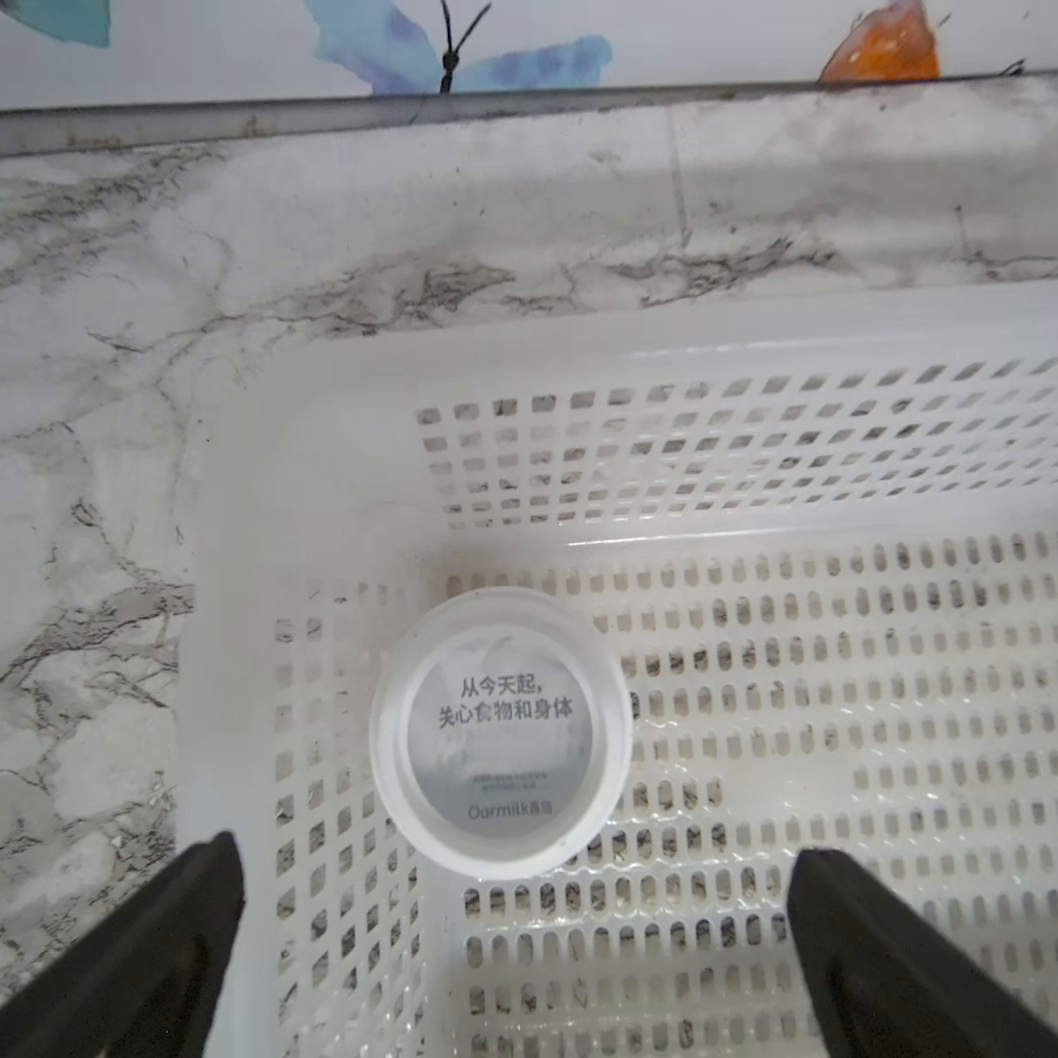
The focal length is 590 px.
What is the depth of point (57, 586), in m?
0.24
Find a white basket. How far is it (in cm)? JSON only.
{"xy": [946, 541], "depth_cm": 24.0}
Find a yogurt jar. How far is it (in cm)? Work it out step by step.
Location: (499, 733)
Opposite edges: (371, 738), (630, 728)
Size in the image = √((630 − 371)² + (738 − 728)²) = 259 px
True size ≈ 6.6 cm
Distance from the camera = focal length × true size ÷ size in the image = 590 × 6.6 ÷ 259 = 15.0 cm
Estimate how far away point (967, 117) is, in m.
0.27
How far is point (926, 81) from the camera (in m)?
0.28
